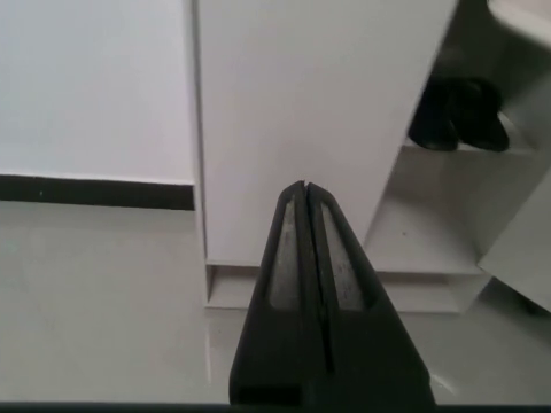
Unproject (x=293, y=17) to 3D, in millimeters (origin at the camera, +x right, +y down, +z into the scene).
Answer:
(15, -165, 330)

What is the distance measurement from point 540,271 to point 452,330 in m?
0.201

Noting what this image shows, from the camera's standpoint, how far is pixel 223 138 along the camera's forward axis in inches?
16.00

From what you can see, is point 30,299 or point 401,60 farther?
point 30,299

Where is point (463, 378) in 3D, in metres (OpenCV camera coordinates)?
(0.316, 0.289, 0.627)

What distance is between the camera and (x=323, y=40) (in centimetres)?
34.6

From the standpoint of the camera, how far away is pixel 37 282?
66.7cm

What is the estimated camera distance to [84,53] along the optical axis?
602 millimetres

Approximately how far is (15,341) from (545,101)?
86.9 cm

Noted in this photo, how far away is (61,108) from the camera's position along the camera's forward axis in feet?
2.183

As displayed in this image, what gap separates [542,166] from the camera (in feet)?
1.694

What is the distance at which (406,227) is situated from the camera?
26.84 inches

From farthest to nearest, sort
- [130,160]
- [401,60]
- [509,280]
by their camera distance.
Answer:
[130,160] → [509,280] → [401,60]

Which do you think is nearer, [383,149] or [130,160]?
[383,149]

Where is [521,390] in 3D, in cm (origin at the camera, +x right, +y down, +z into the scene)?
(41.2, 30.9, 62.2)

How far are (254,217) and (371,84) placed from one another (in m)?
0.217

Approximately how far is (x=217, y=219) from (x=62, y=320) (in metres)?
0.355

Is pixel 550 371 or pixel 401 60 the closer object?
pixel 401 60

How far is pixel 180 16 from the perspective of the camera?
1.865ft

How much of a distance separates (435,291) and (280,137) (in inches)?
19.73

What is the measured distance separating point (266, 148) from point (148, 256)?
1.381 ft

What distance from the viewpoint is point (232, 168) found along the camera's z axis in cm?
43.5

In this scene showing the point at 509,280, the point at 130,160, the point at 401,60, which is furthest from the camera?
the point at 130,160
